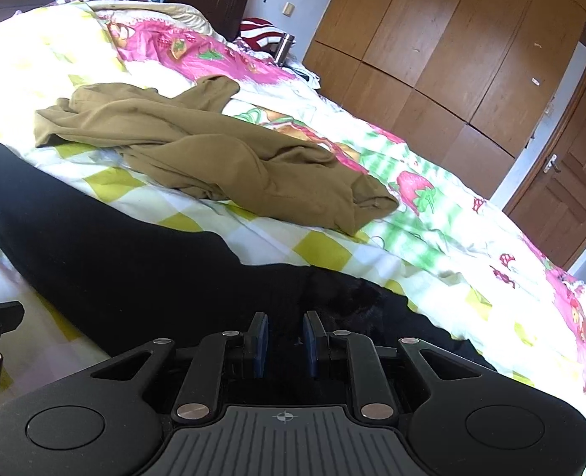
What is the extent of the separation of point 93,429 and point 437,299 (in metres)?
0.38

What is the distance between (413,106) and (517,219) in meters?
1.34

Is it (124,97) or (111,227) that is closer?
(111,227)

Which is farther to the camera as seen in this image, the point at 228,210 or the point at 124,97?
the point at 124,97

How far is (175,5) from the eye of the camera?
2.332 feet

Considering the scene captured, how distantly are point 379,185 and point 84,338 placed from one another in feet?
1.43

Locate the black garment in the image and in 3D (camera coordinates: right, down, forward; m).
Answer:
(117,264), at (-0.140, 0.021, 0.224)

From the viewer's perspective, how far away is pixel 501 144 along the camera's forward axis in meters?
1.64

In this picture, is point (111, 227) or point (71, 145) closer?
point (111, 227)

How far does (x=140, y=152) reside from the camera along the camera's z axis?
12.83 inches

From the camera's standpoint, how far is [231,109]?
0.54 m

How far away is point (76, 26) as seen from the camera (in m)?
0.45

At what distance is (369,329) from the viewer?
284 millimetres

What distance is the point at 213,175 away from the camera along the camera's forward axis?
1.063 feet

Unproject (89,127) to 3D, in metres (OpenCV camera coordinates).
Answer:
(-0.260, -0.144, 0.324)

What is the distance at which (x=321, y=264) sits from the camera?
331 mm

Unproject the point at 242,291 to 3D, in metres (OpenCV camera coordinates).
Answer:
(-0.041, 0.043, 0.250)

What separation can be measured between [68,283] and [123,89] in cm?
37.2
